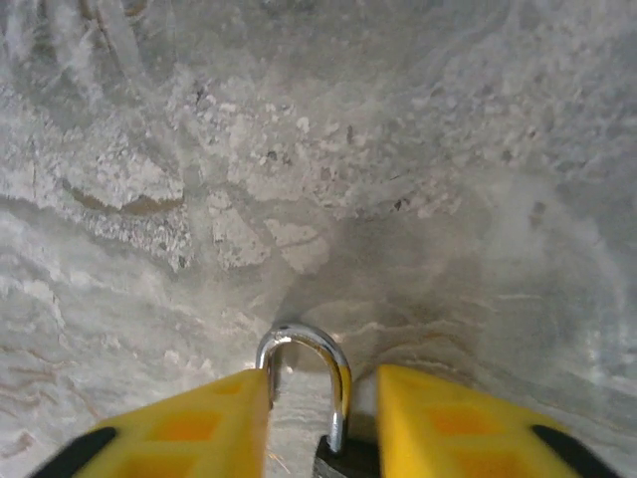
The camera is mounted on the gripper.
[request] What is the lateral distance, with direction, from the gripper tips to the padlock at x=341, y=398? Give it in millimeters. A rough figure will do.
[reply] right 4
